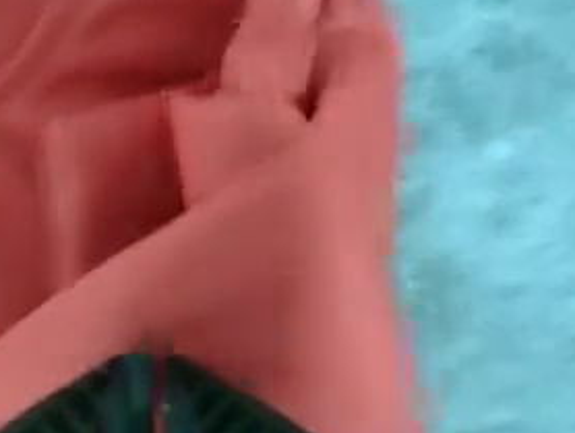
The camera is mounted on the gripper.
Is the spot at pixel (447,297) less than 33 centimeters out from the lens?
yes
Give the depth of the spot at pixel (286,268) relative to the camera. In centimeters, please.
11.6 centimeters
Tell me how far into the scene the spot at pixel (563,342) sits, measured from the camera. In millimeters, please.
150 millimeters
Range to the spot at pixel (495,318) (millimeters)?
149 millimeters
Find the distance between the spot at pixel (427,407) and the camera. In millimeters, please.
153 millimeters
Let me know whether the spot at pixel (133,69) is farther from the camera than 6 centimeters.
yes
